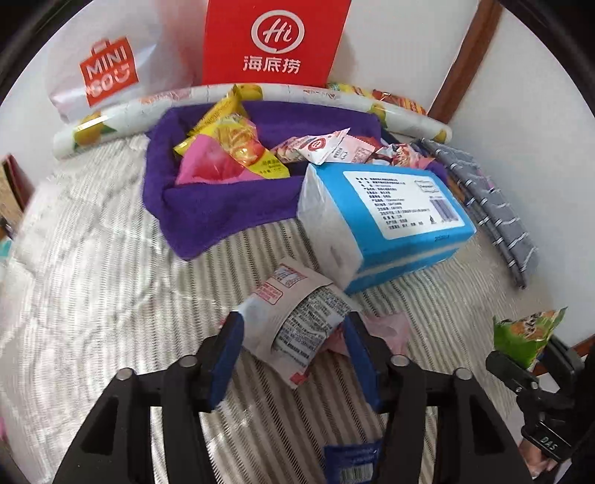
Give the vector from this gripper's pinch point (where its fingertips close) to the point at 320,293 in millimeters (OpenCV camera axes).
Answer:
(16, -15, -2)

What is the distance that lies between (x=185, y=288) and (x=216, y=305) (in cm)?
2.6

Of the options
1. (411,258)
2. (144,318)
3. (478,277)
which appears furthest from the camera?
(478,277)

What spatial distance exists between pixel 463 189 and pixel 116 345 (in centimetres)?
48.8

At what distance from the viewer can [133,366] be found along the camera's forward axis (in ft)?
0.352

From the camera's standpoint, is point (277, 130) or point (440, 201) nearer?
point (440, 201)

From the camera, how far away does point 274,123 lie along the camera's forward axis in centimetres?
29.8

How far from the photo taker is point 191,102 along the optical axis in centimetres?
23.7

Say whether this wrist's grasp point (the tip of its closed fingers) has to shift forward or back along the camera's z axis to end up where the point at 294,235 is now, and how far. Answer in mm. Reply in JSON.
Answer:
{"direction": "forward", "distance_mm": 60}

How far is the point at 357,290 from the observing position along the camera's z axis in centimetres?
16.4

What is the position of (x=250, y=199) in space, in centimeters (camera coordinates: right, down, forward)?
(-3.3, -4.5, 16.8)

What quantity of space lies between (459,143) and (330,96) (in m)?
0.523

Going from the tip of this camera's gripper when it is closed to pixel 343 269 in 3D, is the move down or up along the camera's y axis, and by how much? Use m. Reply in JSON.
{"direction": "up", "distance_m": 0.028}

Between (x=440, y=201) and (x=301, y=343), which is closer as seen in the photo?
(x=301, y=343)

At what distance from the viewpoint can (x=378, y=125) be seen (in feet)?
1.034

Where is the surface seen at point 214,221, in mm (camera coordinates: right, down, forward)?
(-58, -28, 162)

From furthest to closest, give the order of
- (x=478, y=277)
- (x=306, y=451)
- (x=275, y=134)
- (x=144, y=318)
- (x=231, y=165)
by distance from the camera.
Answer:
(x=275, y=134) > (x=478, y=277) > (x=231, y=165) > (x=144, y=318) > (x=306, y=451)

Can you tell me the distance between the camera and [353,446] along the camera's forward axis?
3.87 inches

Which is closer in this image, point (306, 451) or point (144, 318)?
point (306, 451)

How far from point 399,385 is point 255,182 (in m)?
0.157

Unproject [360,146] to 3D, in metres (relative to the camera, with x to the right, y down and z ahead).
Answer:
(0.082, -0.136, 0.246)

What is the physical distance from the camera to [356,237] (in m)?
0.127

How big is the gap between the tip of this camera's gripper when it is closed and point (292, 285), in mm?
19

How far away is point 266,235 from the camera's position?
7.27 inches

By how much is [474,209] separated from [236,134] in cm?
37.5

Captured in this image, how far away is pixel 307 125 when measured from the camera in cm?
31.2

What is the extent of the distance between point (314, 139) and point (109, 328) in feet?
0.675
